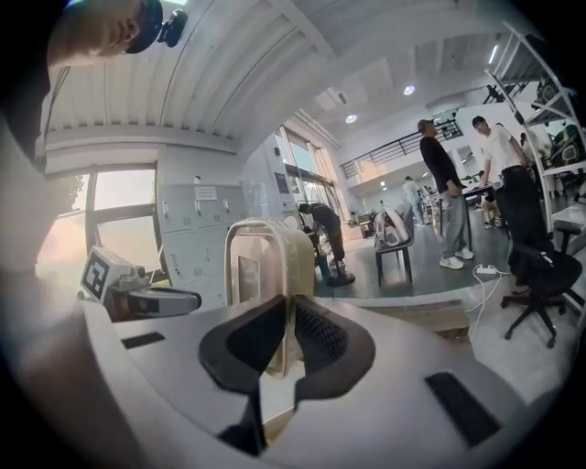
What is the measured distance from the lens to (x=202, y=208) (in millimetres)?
1196

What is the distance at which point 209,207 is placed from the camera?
124.8 cm

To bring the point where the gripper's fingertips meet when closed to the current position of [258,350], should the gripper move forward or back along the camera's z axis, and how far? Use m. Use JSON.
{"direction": "back", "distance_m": 0.038}

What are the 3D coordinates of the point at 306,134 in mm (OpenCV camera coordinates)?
(541, -3737, 4868)

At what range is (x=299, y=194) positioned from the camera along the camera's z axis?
3745 mm

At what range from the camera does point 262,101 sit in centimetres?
142.7

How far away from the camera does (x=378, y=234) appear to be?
1456mm

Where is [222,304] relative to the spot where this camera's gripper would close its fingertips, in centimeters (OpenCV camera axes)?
(-64.5, 65.2, 100.0)

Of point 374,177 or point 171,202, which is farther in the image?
point 374,177

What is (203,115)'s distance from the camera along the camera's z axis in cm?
134.5

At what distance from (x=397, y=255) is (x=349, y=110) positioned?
561.4 centimetres

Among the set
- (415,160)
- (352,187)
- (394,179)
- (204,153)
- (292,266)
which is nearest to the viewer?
(292,266)

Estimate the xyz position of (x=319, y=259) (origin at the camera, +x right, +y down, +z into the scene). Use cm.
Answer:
(50.2, 59.4, 256.6)

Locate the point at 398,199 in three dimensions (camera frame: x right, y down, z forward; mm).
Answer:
(4417, -1215, 4888)

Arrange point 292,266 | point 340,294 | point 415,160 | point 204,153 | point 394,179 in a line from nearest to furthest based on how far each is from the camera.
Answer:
point 292,266, point 340,294, point 204,153, point 415,160, point 394,179

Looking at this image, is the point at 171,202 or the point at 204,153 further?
the point at 204,153

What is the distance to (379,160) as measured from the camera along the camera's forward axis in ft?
16.532

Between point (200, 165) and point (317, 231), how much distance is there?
7.278 ft

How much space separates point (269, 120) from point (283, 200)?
1.464 metres

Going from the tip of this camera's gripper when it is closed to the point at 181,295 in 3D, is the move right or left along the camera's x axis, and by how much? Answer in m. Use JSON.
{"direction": "left", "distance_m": 0.144}

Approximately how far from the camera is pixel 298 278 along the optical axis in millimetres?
111

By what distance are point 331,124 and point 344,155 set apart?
5.272 feet

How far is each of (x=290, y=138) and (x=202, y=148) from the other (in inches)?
135.86

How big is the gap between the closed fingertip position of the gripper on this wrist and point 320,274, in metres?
2.482

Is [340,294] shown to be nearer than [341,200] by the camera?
Yes

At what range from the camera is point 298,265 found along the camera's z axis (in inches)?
4.41

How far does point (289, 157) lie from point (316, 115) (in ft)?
8.126
